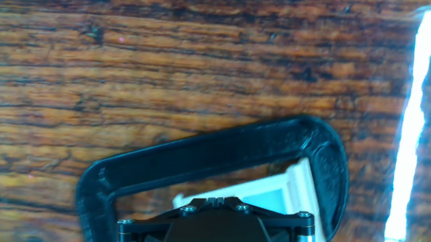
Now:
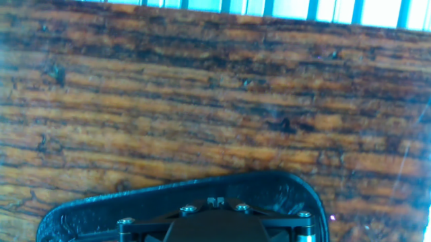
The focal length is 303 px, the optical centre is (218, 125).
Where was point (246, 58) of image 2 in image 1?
[273, 14]
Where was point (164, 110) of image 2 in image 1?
[198, 65]
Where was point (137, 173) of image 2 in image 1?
[173, 126]
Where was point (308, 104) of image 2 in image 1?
[326, 54]
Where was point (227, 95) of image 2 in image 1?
[256, 48]
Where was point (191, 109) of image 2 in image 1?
[223, 64]
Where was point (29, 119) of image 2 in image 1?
[66, 79]
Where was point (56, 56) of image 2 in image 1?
[94, 16]
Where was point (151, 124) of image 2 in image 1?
[186, 78]
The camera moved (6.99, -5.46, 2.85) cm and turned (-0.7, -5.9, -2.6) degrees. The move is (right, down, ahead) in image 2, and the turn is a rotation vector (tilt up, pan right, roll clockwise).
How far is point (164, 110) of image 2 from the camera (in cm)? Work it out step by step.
In image 1: (198, 65)
Lens distortion: small
Corrected for the turn = (198, 65) rotated by (0.7, 5.9, 2.6) degrees = (232, 61)
Disparity in x = 232 − 164 = 68 px
Pixels from centre = 232 − 218 = 14 px
Depth = (focal length × move right − pixels from centre × move ahead) / disparity = (303 × 6.99 − 14 × 2.85) / 68 = (2117.97 − 39.9) / 68 = 2078.07 / 68 = 30.6 cm
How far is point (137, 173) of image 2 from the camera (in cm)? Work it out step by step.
In image 1: (173, 126)
Lens distortion: small
Corrected for the turn = (173, 126) rotated by (0.7, 5.9, 2.6) degrees = (205, 121)
Disparity in x = 205 − 137 = 68 px
Pixels from centre = 205 − 218 = -13 px
Depth = (focal length × move right − pixels from centre × move ahead) / disparity = (303 × 6.99 − (-13) × 2.85) / 68 = (2117.97 − (-37.05)) / 68 = 2155.02 / 68 = 31.7 cm
